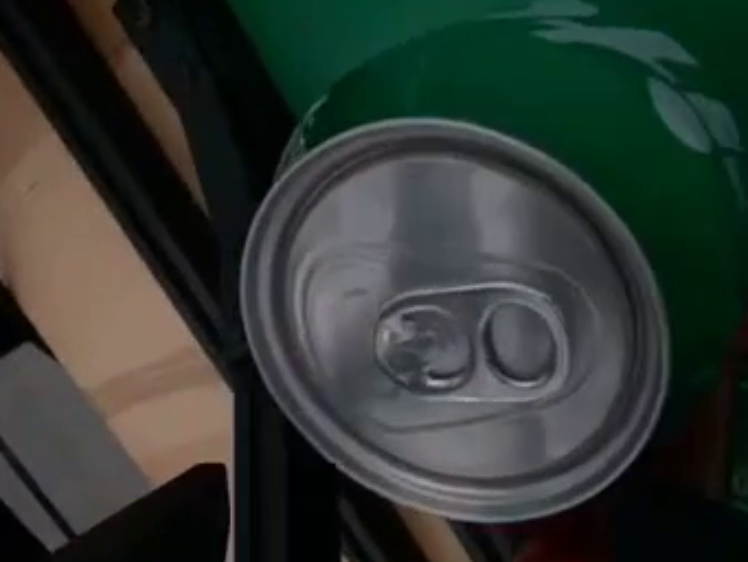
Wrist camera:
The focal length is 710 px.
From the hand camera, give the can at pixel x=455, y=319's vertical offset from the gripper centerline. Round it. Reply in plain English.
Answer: Target offset 3 cm up.
